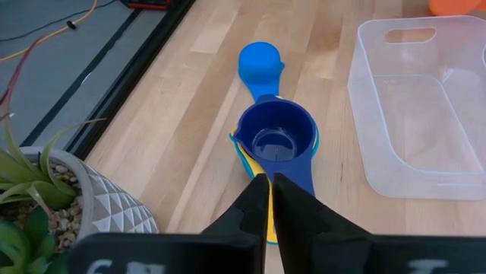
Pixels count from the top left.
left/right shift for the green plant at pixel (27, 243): left by 13 cm
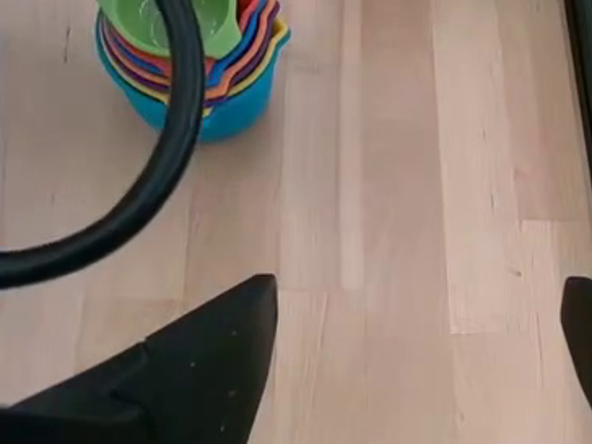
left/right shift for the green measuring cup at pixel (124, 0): left by 12 cm
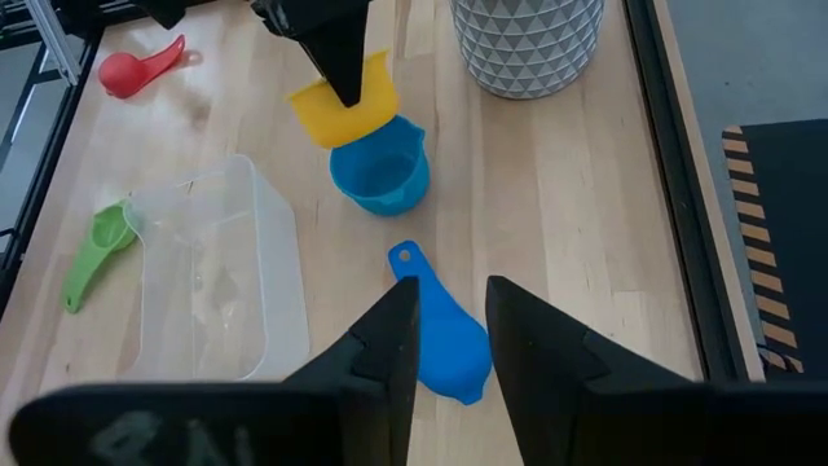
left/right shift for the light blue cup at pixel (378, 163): left by 4 cm
